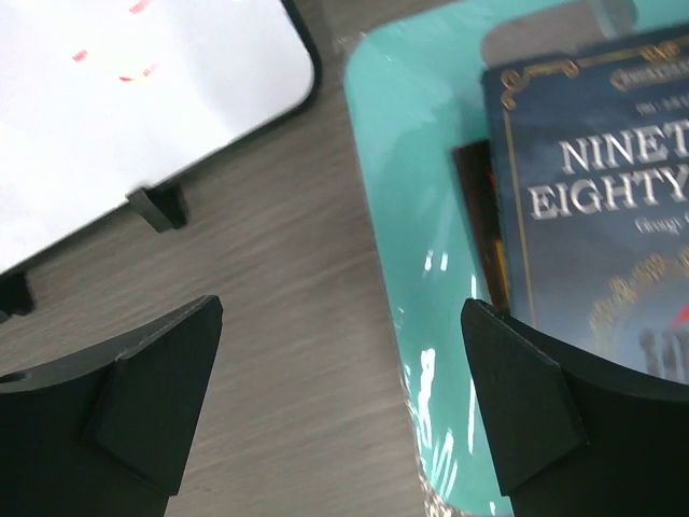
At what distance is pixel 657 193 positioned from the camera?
18.4 cm

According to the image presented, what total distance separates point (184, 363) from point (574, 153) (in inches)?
7.30

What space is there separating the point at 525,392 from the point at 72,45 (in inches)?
10.28

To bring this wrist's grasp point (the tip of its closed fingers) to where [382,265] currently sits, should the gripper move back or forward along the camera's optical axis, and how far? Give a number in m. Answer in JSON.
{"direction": "forward", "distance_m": 0.110}

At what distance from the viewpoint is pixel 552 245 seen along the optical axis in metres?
0.20

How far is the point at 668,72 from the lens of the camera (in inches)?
7.23

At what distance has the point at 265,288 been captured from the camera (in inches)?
10.89

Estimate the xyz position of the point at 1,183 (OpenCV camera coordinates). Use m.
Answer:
(-0.212, -0.046, 0.257)

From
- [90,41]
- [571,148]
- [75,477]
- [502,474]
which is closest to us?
[75,477]

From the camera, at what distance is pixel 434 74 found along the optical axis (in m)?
0.26

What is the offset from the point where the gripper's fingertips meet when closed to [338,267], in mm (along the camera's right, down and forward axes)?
(-2, -12, 117)

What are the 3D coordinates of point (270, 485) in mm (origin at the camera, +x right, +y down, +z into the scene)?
(-49, 148, 274)

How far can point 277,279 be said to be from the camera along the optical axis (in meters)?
0.28

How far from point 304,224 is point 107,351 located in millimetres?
186

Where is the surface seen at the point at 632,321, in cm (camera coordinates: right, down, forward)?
(12.6, 2.8, 18.4)

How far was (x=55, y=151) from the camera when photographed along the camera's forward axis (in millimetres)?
247

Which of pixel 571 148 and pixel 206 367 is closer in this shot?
pixel 206 367

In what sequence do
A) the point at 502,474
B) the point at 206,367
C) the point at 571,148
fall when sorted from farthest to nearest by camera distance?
1. the point at 571,148
2. the point at 206,367
3. the point at 502,474

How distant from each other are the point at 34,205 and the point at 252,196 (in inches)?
5.39

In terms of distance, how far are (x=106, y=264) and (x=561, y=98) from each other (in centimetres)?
30.5

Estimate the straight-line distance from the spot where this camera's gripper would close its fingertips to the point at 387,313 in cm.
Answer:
11.5

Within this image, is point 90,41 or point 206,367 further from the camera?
point 90,41

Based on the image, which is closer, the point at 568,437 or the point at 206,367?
the point at 568,437

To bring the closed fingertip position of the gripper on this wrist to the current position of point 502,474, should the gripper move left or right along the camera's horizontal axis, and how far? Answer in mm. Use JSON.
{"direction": "right", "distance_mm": 45}

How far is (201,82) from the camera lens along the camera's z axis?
0.752 feet

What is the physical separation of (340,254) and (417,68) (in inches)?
4.88

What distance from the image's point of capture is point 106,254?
30.3 cm
